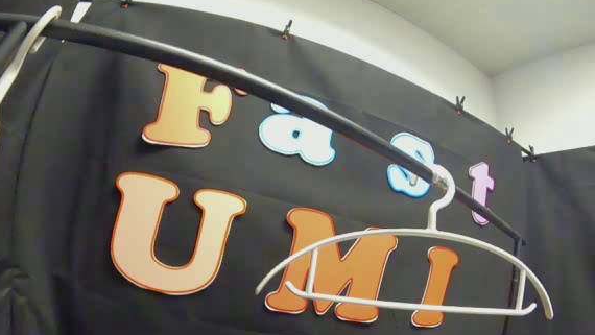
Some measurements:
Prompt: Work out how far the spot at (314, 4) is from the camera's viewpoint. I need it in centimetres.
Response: Looks like 186.1 cm.

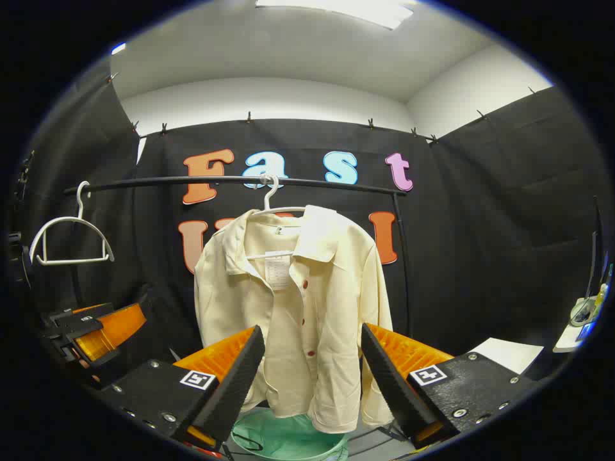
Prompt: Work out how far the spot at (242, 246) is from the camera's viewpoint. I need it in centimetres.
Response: Looks like 41.3 cm.

